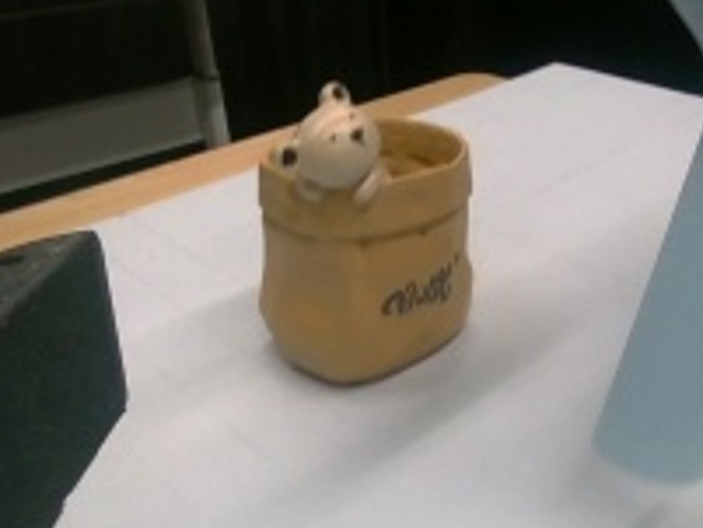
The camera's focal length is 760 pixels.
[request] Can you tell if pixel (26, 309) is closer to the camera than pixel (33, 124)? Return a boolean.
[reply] True
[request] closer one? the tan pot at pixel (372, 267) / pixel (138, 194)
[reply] The tan pot at pixel (372, 267)
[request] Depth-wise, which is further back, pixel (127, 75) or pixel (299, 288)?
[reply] Pixel (127, 75)
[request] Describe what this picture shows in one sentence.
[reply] A tan, sack-shaped container with a small cream animal figure peeking over its rim stands on a white surface, with a dark object at the left and a light blue one at the right.
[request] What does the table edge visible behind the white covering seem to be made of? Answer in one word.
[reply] Wood
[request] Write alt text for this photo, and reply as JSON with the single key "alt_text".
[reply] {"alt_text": "A tan sack-shaped pot with a little animal figure leaning over its rim, on a white tabletop"}
